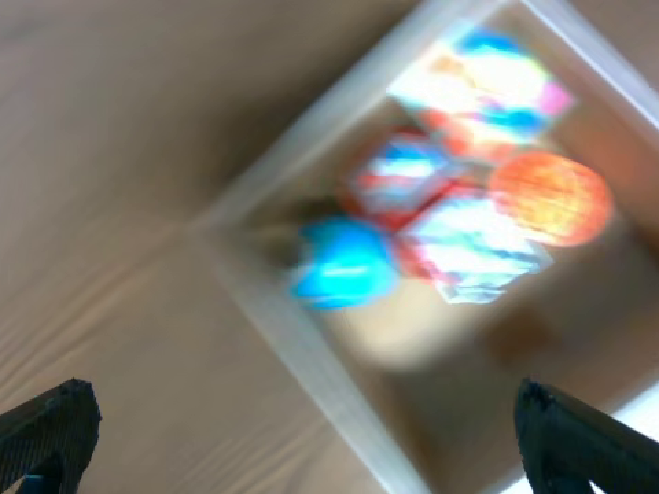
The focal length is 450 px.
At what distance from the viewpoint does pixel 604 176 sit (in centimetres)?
29.9

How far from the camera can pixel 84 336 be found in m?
0.358

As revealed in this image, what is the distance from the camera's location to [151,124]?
1.178 feet

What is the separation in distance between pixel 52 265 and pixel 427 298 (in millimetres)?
311

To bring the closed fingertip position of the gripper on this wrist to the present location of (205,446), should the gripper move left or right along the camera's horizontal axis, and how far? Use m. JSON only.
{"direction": "left", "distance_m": 0.088}

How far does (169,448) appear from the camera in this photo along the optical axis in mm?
338

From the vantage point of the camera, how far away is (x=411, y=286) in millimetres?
316

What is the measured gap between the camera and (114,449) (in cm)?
34.6

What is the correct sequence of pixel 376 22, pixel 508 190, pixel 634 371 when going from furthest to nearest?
pixel 376 22
pixel 634 371
pixel 508 190

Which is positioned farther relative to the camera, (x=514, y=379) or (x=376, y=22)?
(x=376, y=22)

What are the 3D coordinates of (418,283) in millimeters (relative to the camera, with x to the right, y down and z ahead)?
(61, 25, 315)

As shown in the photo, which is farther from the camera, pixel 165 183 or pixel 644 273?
pixel 165 183

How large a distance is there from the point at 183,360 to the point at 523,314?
249 millimetres

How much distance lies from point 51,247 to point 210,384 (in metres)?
0.185

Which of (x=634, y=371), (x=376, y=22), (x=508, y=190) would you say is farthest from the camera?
(x=376, y=22)

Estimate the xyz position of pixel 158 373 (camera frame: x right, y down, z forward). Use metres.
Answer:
(-0.136, 0.101, 0.344)

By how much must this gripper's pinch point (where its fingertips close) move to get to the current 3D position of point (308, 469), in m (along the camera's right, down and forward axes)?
(-0.009, 0.127, 0.225)

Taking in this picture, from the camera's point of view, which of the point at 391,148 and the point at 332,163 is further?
the point at 332,163

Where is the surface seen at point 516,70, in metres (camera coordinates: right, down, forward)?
(0.106, -0.101, 0.260)

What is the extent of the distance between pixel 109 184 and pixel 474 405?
0.329m

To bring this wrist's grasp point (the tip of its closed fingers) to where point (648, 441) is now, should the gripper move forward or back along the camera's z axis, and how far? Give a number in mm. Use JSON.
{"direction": "back", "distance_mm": 27}

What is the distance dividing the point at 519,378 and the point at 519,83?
0.185 meters

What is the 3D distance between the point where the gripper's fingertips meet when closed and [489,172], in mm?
208

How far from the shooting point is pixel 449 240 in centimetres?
26.1

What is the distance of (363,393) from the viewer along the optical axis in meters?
0.317

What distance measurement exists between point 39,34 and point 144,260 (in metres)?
0.234

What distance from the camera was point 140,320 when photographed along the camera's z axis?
0.350 m
